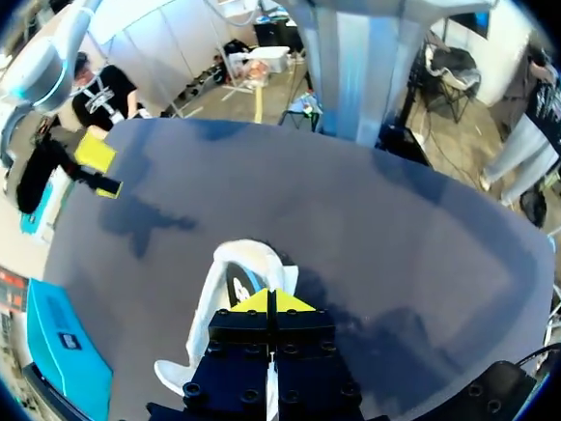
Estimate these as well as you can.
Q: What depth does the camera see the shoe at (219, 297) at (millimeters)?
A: 200 millimeters
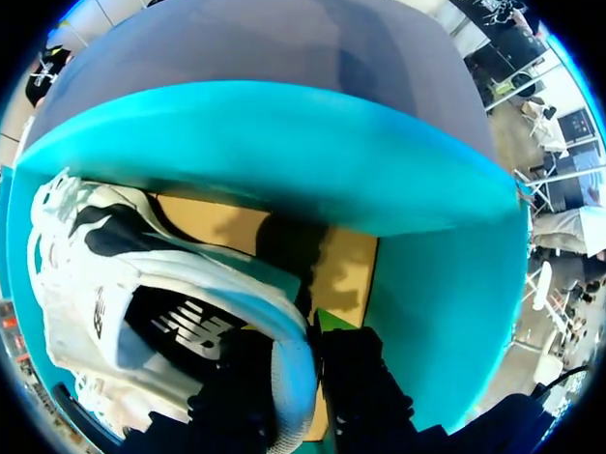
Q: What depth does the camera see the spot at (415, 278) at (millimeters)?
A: 110 millimeters
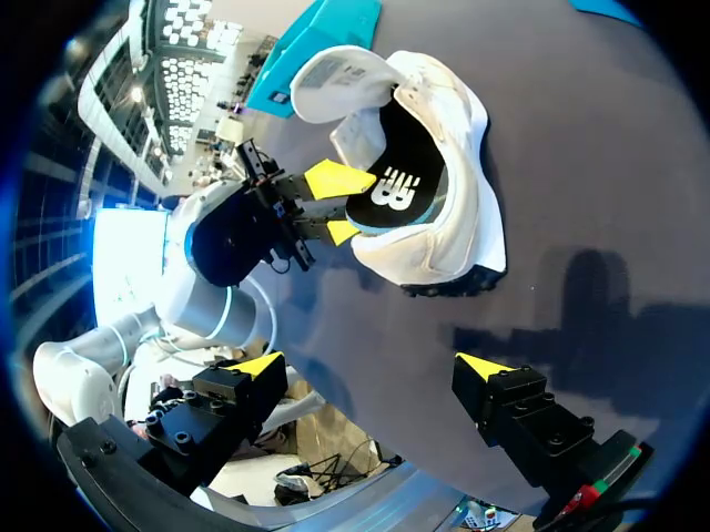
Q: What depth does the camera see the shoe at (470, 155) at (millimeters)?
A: 138 millimeters
